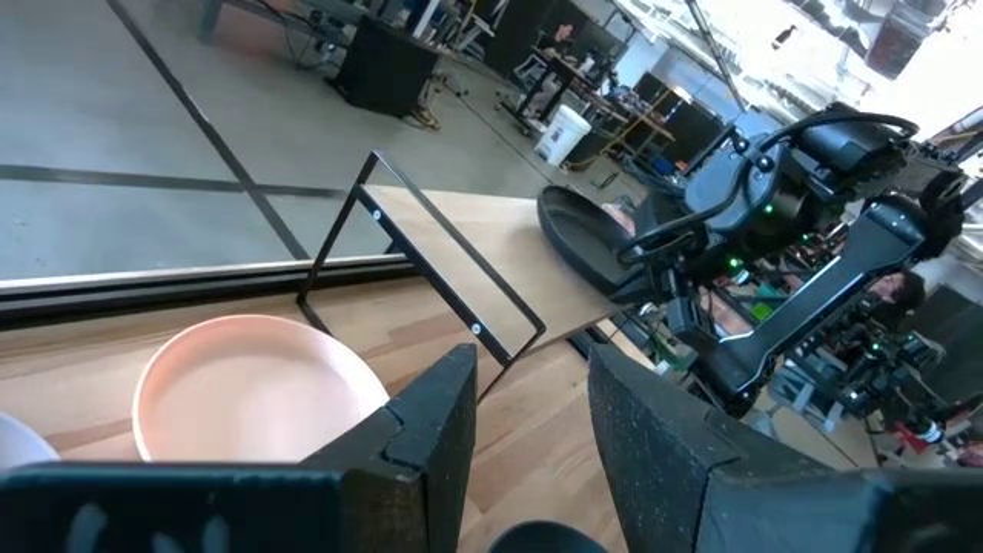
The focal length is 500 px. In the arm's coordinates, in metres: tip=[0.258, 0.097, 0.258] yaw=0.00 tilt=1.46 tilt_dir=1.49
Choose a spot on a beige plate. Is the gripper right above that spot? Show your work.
Beige plate: pixel (257, 389)
Where the gripper would land: below the picture
Offset right in the picture ≈ -0.058 m
Offset up in the picture ≈ 0.215 m
Picture right, in the arm's axes = (cos(yaw), sin(yaw)) = (cos(0.00), sin(0.00)) = (1.000, 0.000)
Picture up, in the arm's axes = (-sin(yaw), cos(yaw)) = (0.000, 1.000)
Move = offset right * picture right + offset up * picture up = -0.058 * (1.000, 0.000) + 0.215 * (0.000, 1.000) = (-0.058, 0.215) m
Goal = tip + move = (0.258, 0.097) + (-0.058, 0.215) = (0.200, 0.312) m
Distance to move = sqrt((-0.058)^2 + 0.215^2) = 0.223 m
Lined up (within 0.02 m)? 0.223 >= 0.02, so no
